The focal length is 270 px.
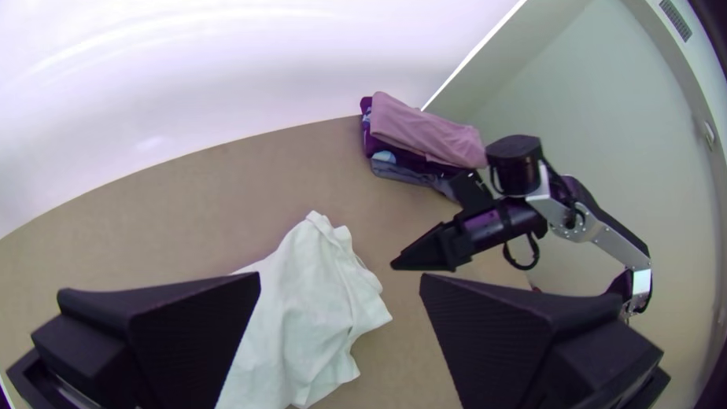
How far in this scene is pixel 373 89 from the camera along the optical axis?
0.684 metres

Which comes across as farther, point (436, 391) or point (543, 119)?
point (543, 119)

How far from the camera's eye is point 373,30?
473mm

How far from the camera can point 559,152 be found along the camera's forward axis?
1450mm

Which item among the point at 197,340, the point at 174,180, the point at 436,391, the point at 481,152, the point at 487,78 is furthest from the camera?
the point at 487,78

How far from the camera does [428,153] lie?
0.577 meters

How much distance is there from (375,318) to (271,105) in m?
0.435

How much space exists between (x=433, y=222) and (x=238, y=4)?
0.561 m

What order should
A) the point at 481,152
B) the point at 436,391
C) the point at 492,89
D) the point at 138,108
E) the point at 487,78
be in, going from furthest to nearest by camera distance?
1. the point at 492,89
2. the point at 487,78
3. the point at 481,152
4. the point at 436,391
5. the point at 138,108

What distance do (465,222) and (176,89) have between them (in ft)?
1.470

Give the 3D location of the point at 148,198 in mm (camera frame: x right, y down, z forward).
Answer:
(-332, -12, 325)

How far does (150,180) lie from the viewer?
337mm

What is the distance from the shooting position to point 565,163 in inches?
56.65

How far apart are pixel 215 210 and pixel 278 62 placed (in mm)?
273

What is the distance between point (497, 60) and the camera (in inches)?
47.78

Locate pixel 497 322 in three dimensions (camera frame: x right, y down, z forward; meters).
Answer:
(0.036, 0.031, 0.061)

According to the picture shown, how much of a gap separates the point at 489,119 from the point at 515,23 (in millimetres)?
947

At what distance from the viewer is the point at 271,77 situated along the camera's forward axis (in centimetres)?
43.0

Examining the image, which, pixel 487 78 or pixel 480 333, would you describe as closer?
pixel 480 333

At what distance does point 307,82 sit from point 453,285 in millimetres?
522

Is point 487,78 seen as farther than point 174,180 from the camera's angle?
Yes

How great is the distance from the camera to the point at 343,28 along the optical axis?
0.425 meters

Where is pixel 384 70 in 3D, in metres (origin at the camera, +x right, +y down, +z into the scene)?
(0.058, -0.341, 0.631)
